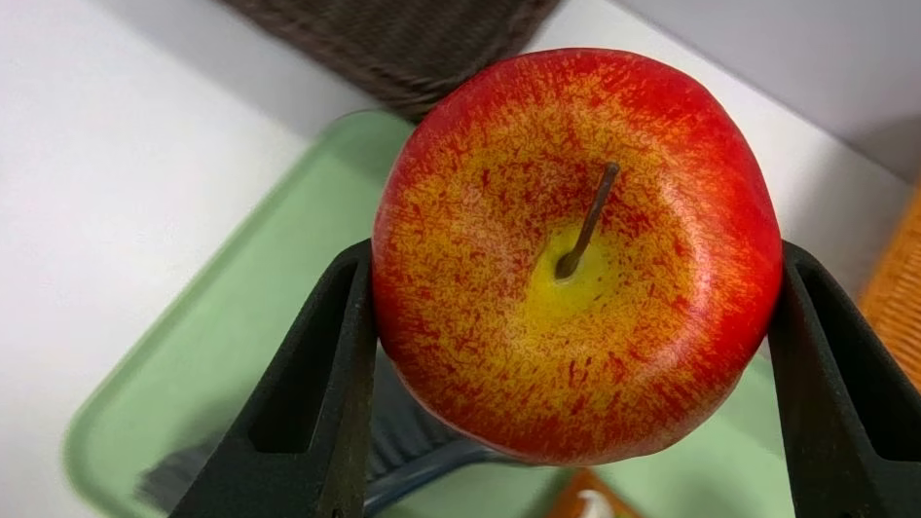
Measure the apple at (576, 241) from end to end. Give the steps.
True size ≈ 6.9 cm
Endpoints: (576, 49), (576, 463)
Size in the image = 463 - 49 = 414 px
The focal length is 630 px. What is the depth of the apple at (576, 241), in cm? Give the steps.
Distance from the camera = focal length * true size / size in the image = 630 * 6.9 / 414 = 10.5 cm
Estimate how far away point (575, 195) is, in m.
0.099
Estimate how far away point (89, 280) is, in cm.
36.0
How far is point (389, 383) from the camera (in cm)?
31.7
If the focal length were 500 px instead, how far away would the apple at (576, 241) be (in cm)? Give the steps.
Distance from the camera = focal length * true size / size in the image = 500 * 6.9 / 414 = 8.3 cm
